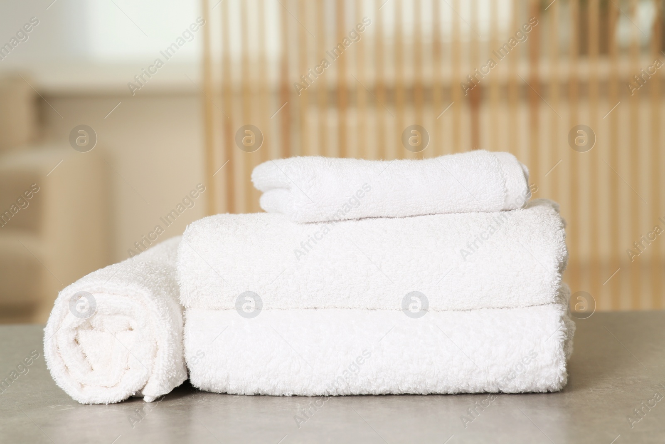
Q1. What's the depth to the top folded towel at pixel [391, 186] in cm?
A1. 83.2

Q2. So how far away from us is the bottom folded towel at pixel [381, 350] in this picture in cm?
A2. 81.8

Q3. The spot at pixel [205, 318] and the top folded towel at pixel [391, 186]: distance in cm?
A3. 20.4

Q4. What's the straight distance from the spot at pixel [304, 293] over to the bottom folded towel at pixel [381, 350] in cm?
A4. 8.5

